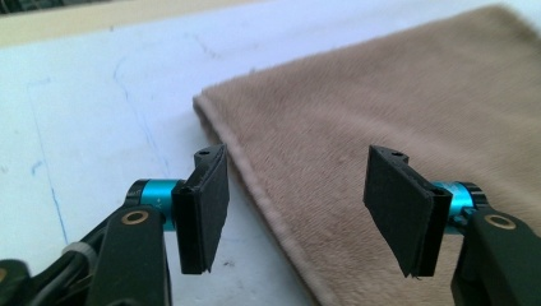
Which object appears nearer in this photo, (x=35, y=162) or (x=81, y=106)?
(x=35, y=162)

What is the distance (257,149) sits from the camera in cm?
16.6

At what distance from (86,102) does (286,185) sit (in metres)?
0.138

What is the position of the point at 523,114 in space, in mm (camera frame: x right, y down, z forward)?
(203, -31, 220)

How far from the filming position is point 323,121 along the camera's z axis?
0.185 metres

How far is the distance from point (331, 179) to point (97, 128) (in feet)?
0.472

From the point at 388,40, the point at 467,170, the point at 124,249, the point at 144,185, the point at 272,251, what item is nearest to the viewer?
the point at 124,249

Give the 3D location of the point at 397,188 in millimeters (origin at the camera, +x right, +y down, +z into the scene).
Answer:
(38, 11, 83)

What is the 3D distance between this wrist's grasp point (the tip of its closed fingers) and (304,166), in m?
0.054

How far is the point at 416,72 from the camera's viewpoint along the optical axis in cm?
22.9

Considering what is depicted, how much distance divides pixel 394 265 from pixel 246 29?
217 millimetres

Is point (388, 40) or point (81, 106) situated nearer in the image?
point (81, 106)

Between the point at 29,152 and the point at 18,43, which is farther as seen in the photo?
the point at 18,43

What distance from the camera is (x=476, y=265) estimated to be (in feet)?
0.204

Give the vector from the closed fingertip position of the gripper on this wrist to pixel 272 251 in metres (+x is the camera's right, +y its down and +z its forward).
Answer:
(-0.009, 0.042, 0.025)

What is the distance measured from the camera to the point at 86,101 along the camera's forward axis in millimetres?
177

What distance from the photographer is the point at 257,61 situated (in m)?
0.224

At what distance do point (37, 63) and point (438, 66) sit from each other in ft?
1.016

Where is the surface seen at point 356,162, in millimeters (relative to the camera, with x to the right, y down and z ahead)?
(54, 6, 175)

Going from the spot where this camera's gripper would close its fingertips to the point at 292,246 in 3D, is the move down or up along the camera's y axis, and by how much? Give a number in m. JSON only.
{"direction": "down", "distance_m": 0.040}

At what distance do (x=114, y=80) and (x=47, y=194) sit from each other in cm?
8.7

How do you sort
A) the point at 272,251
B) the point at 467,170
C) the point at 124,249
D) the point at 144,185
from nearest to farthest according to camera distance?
1. the point at 124,249
2. the point at 144,185
3. the point at 272,251
4. the point at 467,170

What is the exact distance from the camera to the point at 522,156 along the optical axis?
0.196 metres

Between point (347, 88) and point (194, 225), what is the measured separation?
168mm

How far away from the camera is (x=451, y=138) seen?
0.648 ft

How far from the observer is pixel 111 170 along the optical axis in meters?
0.152

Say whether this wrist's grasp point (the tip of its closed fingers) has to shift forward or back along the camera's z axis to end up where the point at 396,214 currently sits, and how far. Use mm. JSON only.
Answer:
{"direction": "back", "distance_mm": 30}
